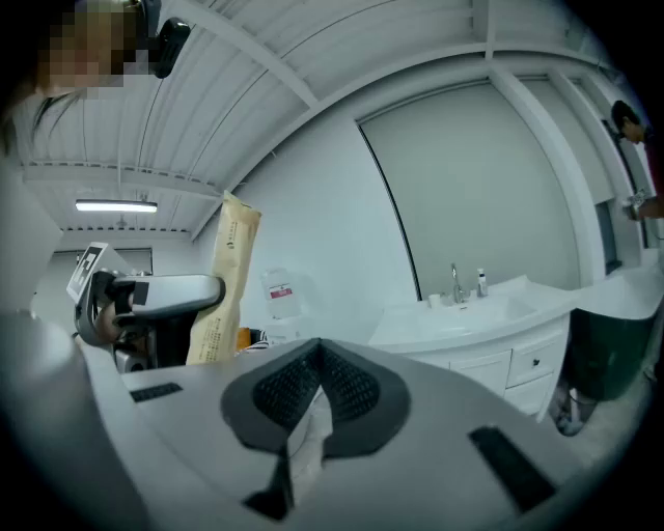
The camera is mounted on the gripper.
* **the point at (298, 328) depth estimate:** 1290 mm
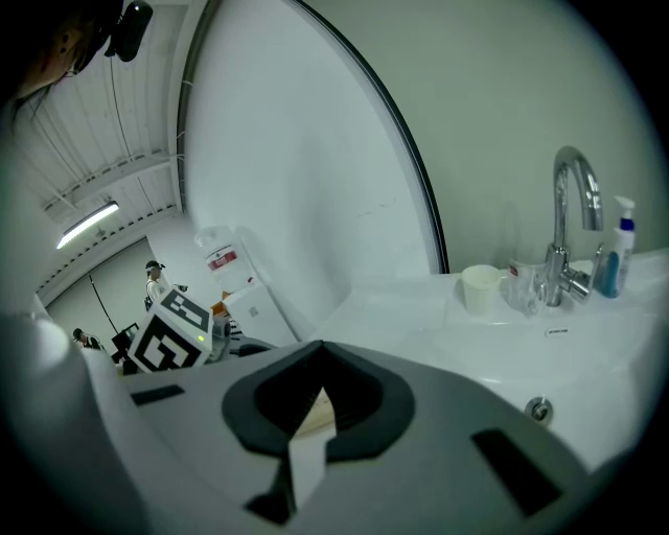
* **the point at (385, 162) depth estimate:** 302 mm
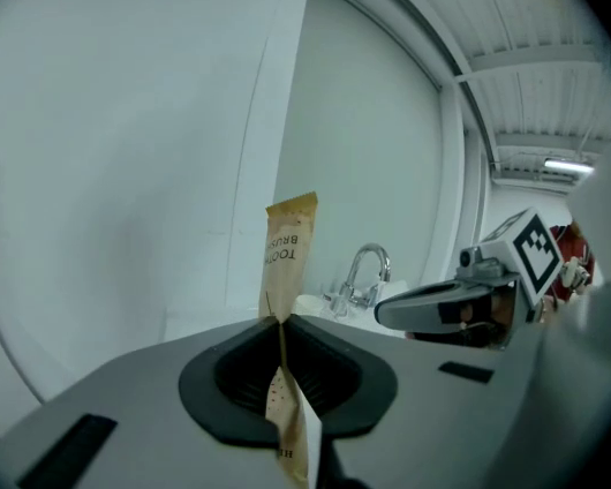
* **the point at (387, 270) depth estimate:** 401 mm
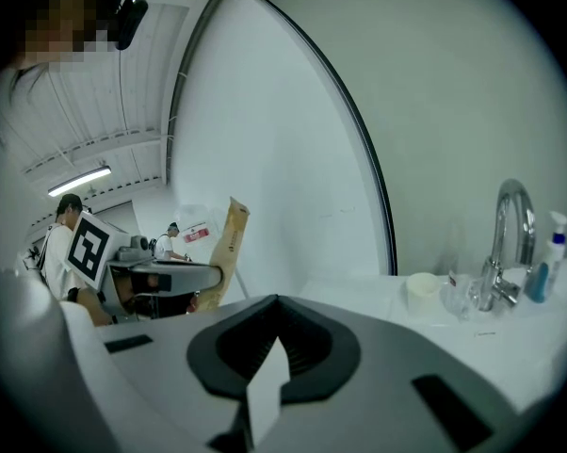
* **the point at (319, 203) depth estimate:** 411 mm
